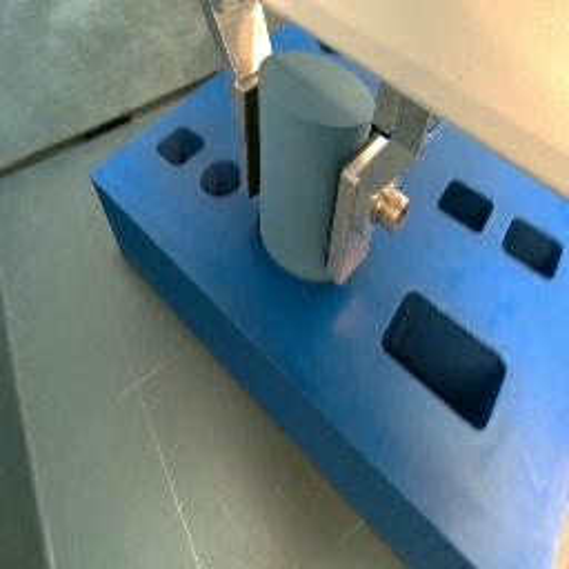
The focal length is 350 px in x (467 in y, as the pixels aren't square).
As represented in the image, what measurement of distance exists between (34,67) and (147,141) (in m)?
0.139

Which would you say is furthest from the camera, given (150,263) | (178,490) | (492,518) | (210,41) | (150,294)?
(210,41)

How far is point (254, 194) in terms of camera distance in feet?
0.507

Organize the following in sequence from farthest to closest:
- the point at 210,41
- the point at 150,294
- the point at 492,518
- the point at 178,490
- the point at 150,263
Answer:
the point at 210,41 > the point at 150,294 > the point at 150,263 > the point at 178,490 > the point at 492,518

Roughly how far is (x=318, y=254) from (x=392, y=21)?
0.078 m

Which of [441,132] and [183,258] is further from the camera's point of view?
[441,132]

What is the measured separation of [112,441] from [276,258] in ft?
0.350

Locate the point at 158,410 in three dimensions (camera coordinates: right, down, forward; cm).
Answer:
(-6.1, 4.7, 17.8)

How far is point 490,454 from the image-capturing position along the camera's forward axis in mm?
118

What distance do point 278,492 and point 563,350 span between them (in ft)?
0.414

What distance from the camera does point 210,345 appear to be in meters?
0.183

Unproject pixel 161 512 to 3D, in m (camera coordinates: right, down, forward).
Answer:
(-0.053, 0.076, 0.156)

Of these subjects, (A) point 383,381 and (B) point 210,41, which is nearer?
(A) point 383,381

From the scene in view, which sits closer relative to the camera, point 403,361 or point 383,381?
point 383,381

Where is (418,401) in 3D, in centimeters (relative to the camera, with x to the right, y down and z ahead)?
(5.2, 3.1, 12.7)

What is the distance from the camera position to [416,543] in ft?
0.407

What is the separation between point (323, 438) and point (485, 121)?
103 mm

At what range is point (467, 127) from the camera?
6.5 cm

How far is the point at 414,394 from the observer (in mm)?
128

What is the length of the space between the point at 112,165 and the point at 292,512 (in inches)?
6.35

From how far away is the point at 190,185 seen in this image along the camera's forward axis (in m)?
0.180

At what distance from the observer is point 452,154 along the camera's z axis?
192 millimetres

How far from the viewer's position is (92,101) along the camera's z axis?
0.276m
